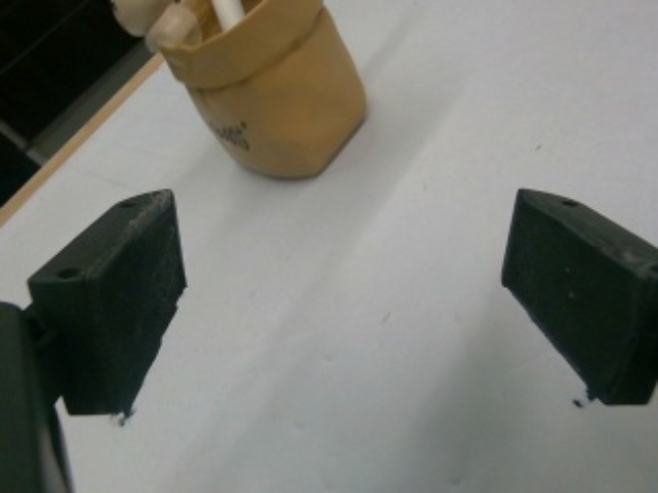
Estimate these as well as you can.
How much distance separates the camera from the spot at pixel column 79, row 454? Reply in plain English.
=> The depth at the spot at pixel column 79, row 454 is 174 millimeters.
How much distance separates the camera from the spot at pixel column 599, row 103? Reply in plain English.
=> The depth at the spot at pixel column 599, row 103 is 170 millimeters.
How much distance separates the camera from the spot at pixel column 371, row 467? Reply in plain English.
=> The depth at the spot at pixel column 371, row 467 is 127 millimeters.
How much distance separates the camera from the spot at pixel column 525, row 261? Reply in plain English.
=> The depth at the spot at pixel column 525, row 261 is 100 millimeters.
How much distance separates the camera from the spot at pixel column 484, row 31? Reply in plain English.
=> The depth at the spot at pixel column 484, row 31 is 227 millimeters.
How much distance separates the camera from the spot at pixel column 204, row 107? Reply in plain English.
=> The depth at the spot at pixel column 204, row 107 is 197 millimeters.
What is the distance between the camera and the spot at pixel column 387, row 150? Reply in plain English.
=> The camera sees the spot at pixel column 387, row 150 at a depth of 204 millimeters.
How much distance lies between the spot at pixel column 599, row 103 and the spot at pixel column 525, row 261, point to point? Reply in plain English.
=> The 3D distance between the spot at pixel column 599, row 103 and the spot at pixel column 525, row 261 comes to 108 millimeters.
